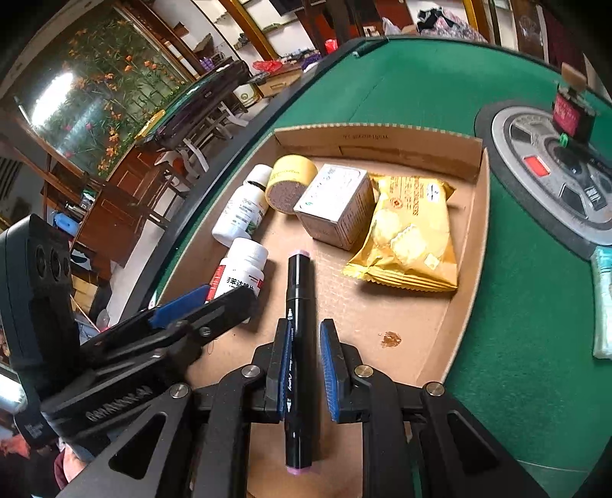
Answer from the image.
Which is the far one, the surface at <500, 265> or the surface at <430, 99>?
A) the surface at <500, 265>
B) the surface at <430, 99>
B
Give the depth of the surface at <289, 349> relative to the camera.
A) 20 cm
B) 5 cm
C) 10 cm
C
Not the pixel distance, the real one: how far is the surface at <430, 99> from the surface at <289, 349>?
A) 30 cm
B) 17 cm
A
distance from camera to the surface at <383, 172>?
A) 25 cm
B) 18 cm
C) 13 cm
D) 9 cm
B
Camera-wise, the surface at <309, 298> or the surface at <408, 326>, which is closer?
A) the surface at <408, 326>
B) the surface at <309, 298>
A
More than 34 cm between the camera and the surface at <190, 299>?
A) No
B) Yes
A
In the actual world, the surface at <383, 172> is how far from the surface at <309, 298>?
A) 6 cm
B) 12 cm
B
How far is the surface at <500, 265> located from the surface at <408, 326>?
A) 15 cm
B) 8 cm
B
